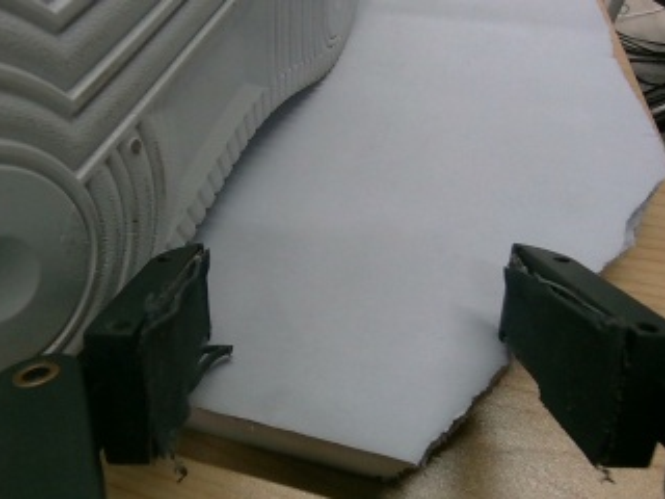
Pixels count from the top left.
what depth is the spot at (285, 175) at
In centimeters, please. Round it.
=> ~15cm
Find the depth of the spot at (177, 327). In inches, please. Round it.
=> ~3in
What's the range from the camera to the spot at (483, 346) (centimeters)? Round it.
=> ~11cm
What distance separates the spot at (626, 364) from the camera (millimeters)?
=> ~62mm
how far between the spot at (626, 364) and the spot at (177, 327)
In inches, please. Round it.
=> ~3in
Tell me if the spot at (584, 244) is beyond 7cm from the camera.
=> Yes
